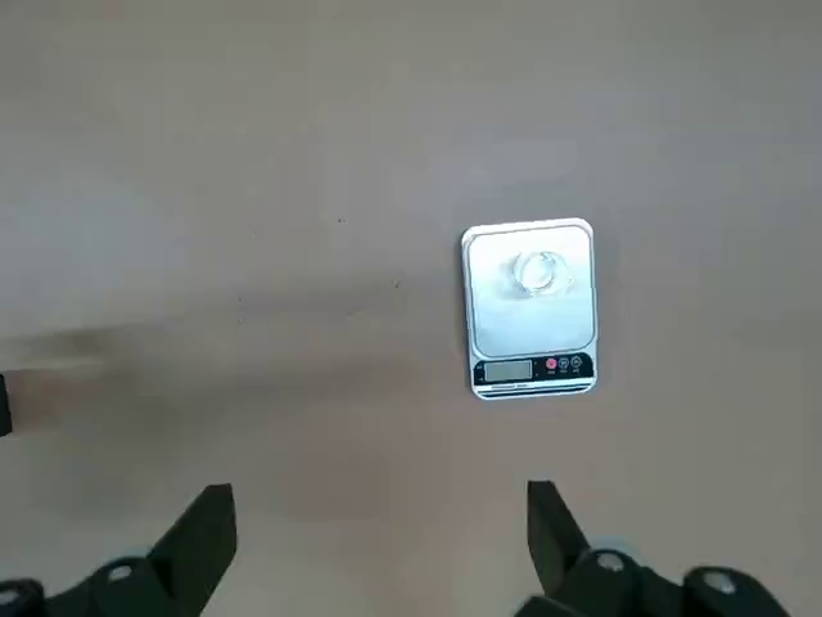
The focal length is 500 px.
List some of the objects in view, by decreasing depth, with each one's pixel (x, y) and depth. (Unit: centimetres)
black plastic part: [5, 413]; 61.9 cm
silver digital scale: [531, 293]; 55.5 cm
clear round glass object: [537, 273]; 54.8 cm

